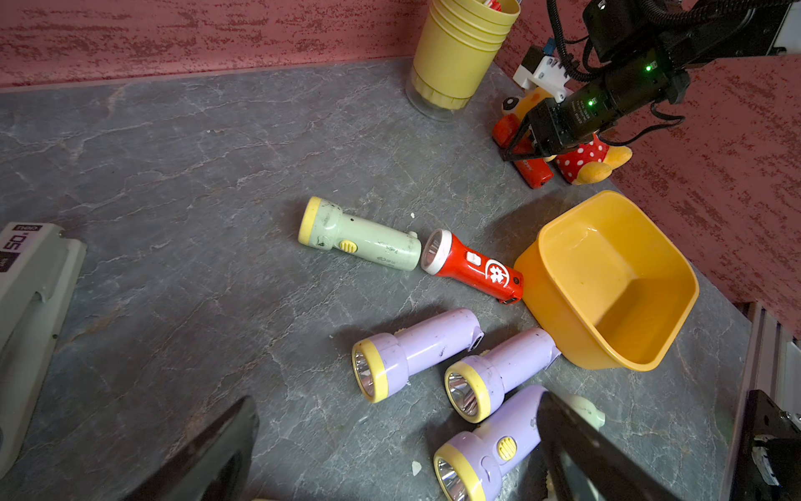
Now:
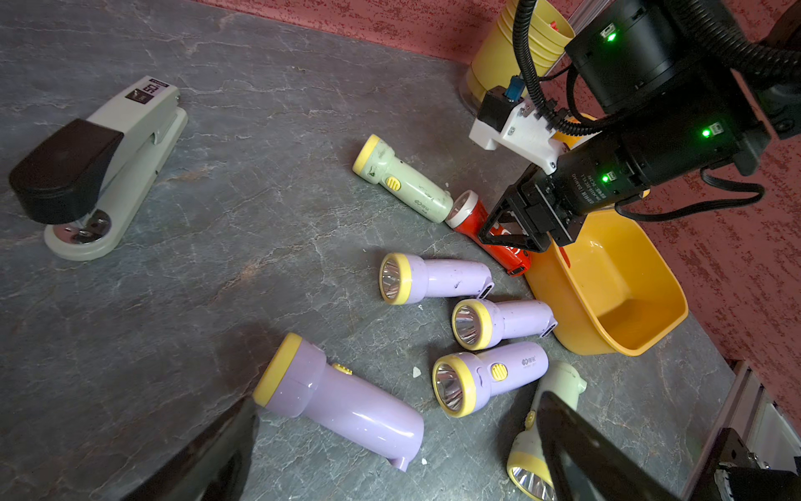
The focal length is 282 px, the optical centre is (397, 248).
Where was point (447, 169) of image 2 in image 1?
[410, 196]
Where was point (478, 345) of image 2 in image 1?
[479, 416]
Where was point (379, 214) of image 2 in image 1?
[340, 283]
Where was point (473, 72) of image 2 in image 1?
[417, 72]
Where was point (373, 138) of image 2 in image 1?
[313, 202]
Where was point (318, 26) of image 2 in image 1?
[232, 65]
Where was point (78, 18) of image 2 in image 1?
out of view
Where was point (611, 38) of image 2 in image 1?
moved
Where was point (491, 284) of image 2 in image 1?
[480, 333]
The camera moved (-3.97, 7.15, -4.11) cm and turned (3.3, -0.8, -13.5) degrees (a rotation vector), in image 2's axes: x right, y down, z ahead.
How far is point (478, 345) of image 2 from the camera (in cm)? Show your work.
Match in image 1: (479, 416)
Lens distortion: small, but non-square pixels can throw off triangulation
Estimated depth ≈ 26.2 cm
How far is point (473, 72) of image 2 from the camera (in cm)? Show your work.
Match in image 1: (417, 72)
Lens distortion: small, but non-square pixels can throw off triangulation
Estimated depth ≈ 48.4 cm
